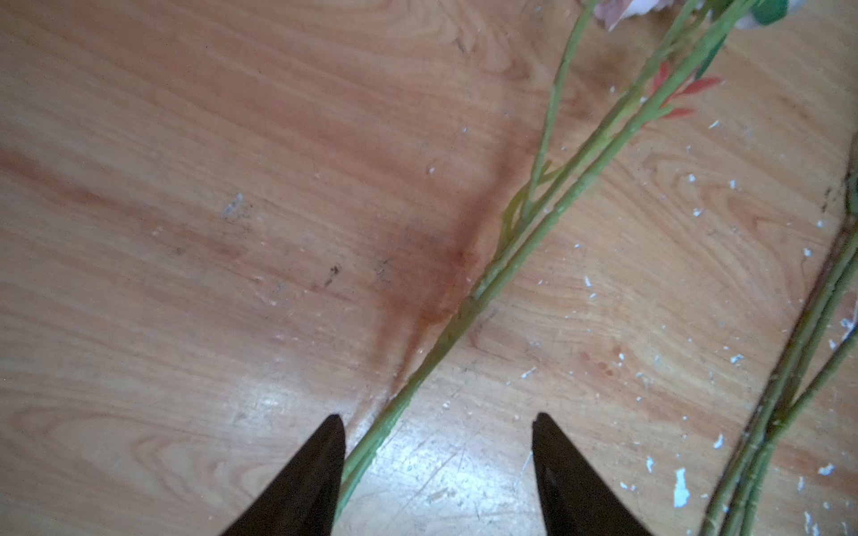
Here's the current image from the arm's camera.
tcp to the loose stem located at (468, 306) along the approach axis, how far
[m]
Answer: Approx. 0.058 m.
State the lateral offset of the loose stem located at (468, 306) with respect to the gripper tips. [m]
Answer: That's 0.017 m to the right.
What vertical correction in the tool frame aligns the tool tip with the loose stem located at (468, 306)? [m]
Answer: Jog 0.003 m up.
